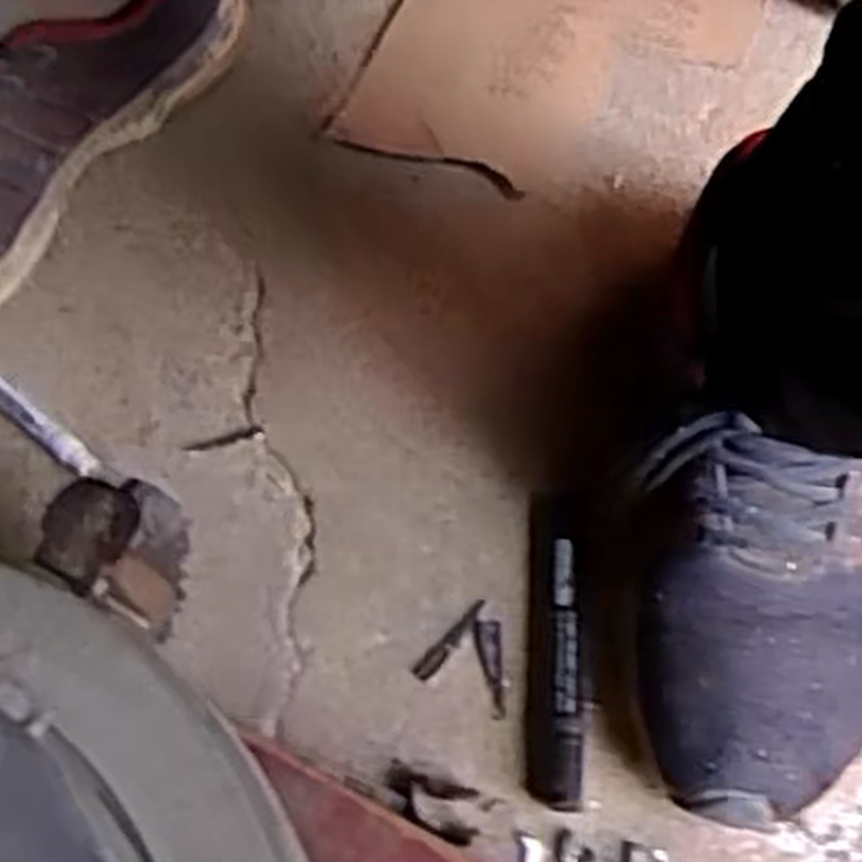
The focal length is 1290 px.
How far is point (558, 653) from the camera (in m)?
0.510
